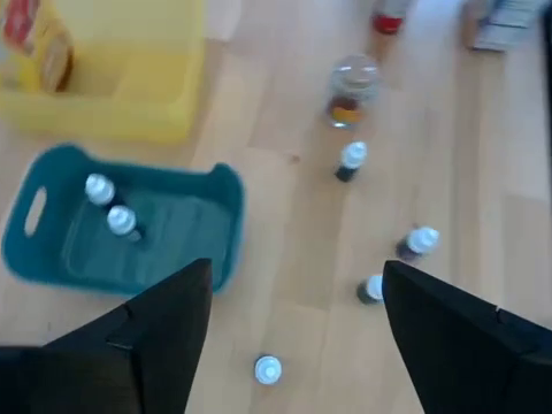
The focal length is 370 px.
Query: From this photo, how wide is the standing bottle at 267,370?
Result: 0.7 in.
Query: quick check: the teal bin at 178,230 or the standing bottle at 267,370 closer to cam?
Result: The standing bottle.
